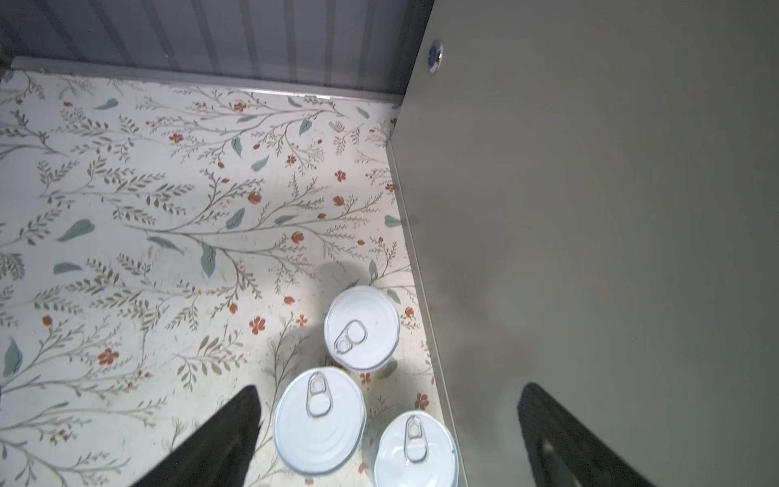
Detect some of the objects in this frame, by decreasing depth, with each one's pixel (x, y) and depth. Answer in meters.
1. white tin can: [362, 327], 0.264 m
2. white tin can: [415, 449], 0.235 m
3. white tin can: [319, 420], 0.228 m

